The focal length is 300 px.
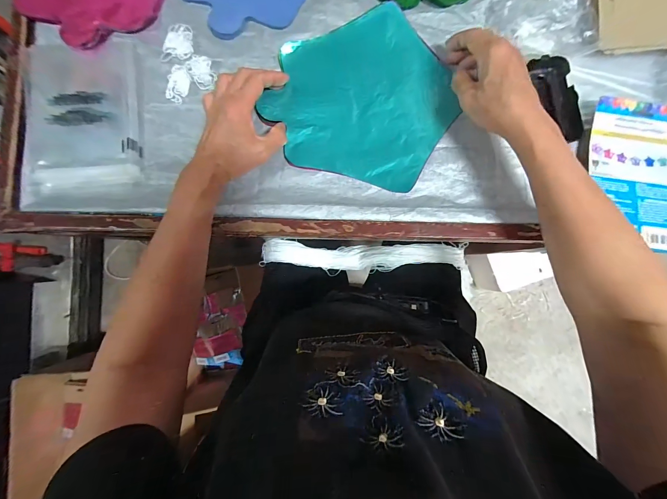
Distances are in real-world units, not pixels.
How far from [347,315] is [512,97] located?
1.004ft

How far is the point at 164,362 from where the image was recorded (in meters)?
0.30

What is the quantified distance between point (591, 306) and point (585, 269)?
3.5 centimetres

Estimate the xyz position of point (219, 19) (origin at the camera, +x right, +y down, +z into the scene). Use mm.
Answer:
(-153, -309, 395)

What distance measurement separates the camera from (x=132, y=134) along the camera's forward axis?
0.39m

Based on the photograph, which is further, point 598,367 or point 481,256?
point 481,256

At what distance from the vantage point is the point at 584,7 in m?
0.37

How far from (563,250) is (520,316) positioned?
887 millimetres

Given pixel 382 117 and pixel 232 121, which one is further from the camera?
pixel 382 117

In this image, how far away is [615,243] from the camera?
27.0cm

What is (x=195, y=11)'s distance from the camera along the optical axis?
395 millimetres

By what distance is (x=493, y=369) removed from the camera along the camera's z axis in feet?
3.48

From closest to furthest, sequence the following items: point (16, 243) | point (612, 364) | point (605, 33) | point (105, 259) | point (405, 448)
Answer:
1. point (405, 448)
2. point (612, 364)
3. point (605, 33)
4. point (16, 243)
5. point (105, 259)

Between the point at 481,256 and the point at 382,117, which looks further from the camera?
the point at 481,256

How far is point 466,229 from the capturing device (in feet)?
1.20

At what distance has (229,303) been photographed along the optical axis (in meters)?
0.98

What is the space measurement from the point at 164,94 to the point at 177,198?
0.17 metres

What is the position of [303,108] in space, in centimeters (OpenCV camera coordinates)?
(-3.9, -18.8, 39.3)

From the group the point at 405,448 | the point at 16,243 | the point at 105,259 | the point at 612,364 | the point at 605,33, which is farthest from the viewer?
the point at 105,259

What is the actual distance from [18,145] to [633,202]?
2.526ft

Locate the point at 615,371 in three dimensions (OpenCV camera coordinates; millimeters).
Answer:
(247, 107, 261)

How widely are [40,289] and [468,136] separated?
48.92 inches

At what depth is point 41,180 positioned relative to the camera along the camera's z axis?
383mm
